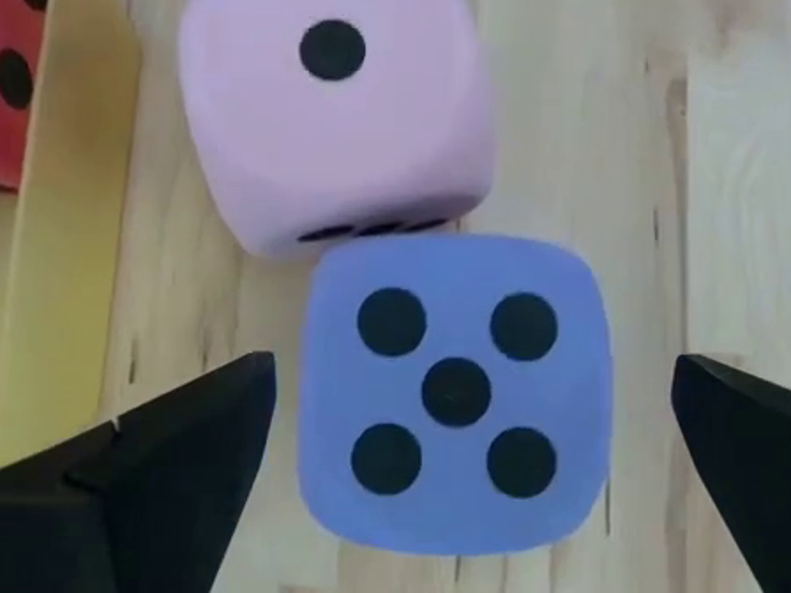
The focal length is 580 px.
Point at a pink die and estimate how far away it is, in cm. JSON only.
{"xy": [336, 99], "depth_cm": 14.7}
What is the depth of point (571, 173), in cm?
23.0
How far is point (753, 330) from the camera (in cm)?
22.7
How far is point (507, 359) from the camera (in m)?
0.141
